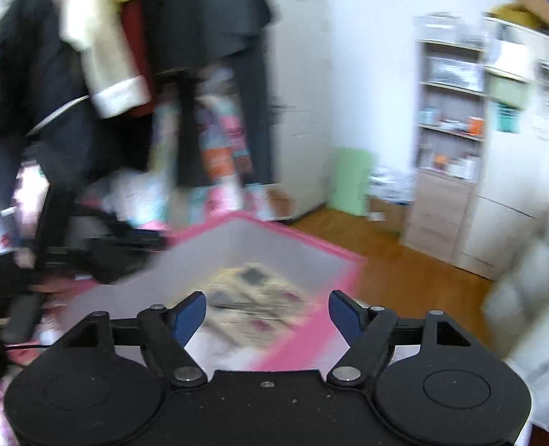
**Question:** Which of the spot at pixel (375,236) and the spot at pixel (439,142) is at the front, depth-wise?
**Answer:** The spot at pixel (439,142)

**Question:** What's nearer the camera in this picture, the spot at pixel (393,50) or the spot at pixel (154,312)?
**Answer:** The spot at pixel (154,312)

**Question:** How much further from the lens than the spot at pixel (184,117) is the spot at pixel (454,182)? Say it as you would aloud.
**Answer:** Fifty-six centimetres

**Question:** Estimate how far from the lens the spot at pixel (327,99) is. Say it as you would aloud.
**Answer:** Two hundred eighteen centimetres

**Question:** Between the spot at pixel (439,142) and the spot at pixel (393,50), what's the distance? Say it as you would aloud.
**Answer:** Eighty-two centimetres

